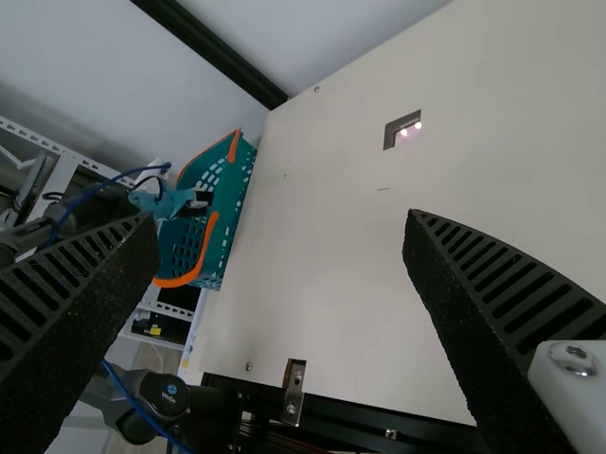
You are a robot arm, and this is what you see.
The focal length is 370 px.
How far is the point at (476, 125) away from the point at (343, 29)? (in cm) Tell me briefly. 39.5 cm or so.
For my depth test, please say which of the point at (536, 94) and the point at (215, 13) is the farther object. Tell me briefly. The point at (215, 13), it's more distant.
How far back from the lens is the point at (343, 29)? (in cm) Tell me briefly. 72.6 cm.
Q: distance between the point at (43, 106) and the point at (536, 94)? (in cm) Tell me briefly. It's about 132.1 cm.
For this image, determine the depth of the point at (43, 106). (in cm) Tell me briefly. It's about 114.8 cm away.
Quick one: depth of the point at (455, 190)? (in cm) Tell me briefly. The point at (455, 190) sits about 44.7 cm away.
